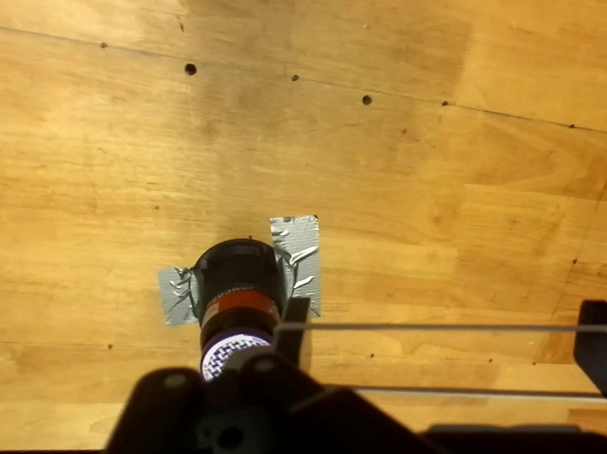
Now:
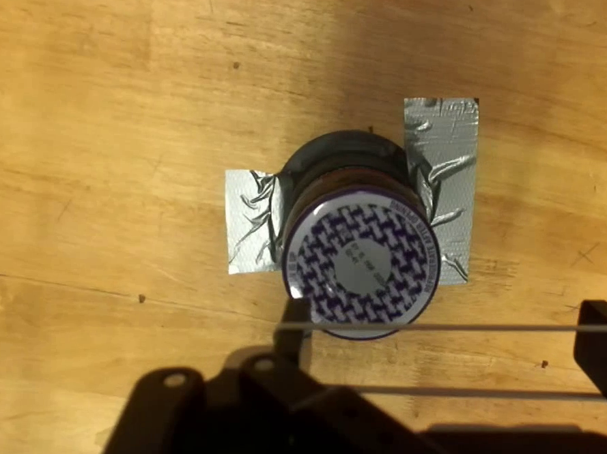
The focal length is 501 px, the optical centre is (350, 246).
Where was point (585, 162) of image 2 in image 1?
[386, 244]
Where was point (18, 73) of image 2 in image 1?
[5, 223]
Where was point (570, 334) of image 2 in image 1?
[388, 337]
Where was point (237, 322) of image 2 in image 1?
[175, 353]
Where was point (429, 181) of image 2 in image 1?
[291, 264]
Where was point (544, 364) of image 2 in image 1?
[372, 355]
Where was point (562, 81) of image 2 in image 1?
[367, 201]
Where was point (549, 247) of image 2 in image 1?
[369, 292]
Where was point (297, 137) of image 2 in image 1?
[202, 245]
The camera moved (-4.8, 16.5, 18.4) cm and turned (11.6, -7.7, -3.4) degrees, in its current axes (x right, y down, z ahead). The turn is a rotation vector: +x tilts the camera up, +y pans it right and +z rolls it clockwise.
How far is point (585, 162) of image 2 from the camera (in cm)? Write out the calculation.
Match in image 1: (386, 244)
Lens distortion: small
Corrected for the turn = (386, 244) rotated by (-11.6, 7.7, 3.4) degrees = (453, 352)
Disparity in y = 352 - 162 = 190 px
Pixels from centre = 352 - 246 = 106 px
Depth = (focal length × move down - pixels from centre × move ahead) / disparity = (501 × 16.5 - 106 × 18.4) / 190 = (8266.5 - 1950.4) / 190 = 6316.1 / 190 = 33.2 cm
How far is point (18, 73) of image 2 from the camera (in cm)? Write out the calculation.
Match in image 1: (5, 223)
Lens distortion: small
Corrected for the turn = (5, 223) rotated by (-11.6, 7.7, 3.4) degrees = (93, 306)
Disparity in y = 306 - 73 = 233 px
Pixels from centre = 306 - 246 = 60 px
Depth = (focal length × move down - pixels from centre × move ahead) / disparity = (501 × 16.5 - 60 × 18.4) / 233 = (8266.5 - 1104) / 233 = 7162.5 / 233 = 30.7 cm
